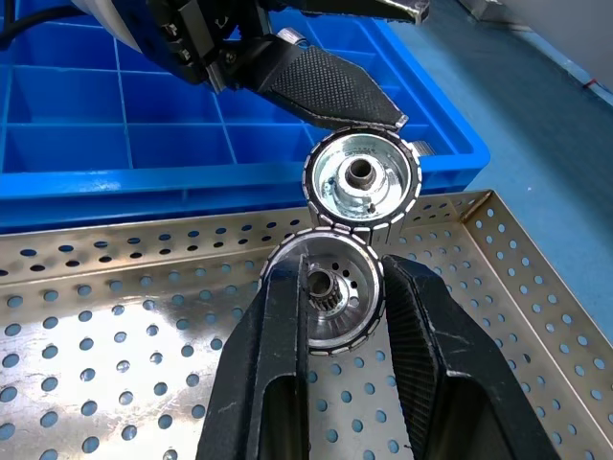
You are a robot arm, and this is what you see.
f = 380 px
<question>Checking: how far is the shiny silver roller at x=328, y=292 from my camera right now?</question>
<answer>roughly 9.3 cm</answer>
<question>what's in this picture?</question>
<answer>Two robot grippers are handling a pair of round metal parts over a perforated tray, with a blue divided bin behind it.</answer>
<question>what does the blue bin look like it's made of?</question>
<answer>Blue plastic</answer>
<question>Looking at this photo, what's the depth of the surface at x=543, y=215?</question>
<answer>roughly 33.1 cm</answer>
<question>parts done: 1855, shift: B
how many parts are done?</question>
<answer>1855 parts are done.</answer>
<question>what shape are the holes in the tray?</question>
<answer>They're round.</answer>
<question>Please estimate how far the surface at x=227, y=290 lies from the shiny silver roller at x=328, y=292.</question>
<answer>roughly 13.0 cm</answer>
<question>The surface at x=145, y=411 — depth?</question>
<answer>roughly 16.9 cm</answer>
